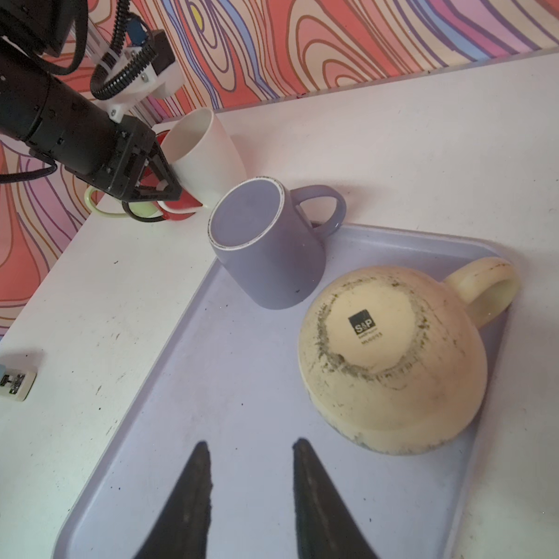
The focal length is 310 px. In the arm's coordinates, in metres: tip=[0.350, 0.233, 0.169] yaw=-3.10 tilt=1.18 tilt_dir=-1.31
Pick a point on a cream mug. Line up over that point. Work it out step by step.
Cream mug: at (388, 357)
Going straight down, the gripper lands at: (353, 498)
Offset right in the image ≈ 0.046 m
Offset up in the image ≈ 0.045 m
Image right, in the arm's axes = (cos(yaw), sin(yaw)) = (cos(-3.10), sin(-3.10)) = (-0.999, -0.042)
Image up, in the arm's axes = (-sin(yaw), cos(yaw)) = (0.042, -0.999)
Move = offset right × image right + offset up × image up = 0.046 × (-0.999, -0.042) + 0.045 × (0.042, -0.999) = (-0.044, -0.047) m
Goal = tip + move = (0.350, 0.233) + (-0.044, -0.047) = (0.306, 0.186) m
Length of the move = √((-0.044)² + (-0.047)²) = 0.064 m
Lined up before moving (within 0.02 m)? 0.064 ≥ 0.02, so no
